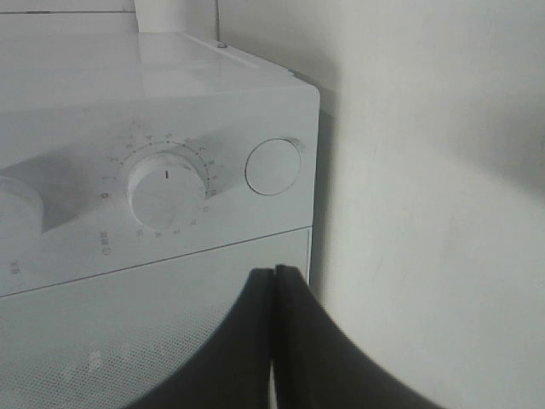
- Camera-to-point at column 97, row 80 range? In centimeters, please. Spell it out.
- Twenty-four centimetres
- Now find how far the point at column 370, row 380 is from the point at column 158, row 92. In centimeters, please. Spell it out.
- Eighteen centimetres
- In this image, which is closer: the point at column 158, row 92 or the point at column 370, row 380?
- The point at column 370, row 380
- Nearer to camera: the point at column 519, row 192, or the point at column 370, row 62?
- The point at column 519, row 192
- The point at column 216, row 116 is how far from the camera? In centimeters, please. Spell it out.
- Twenty-two centimetres
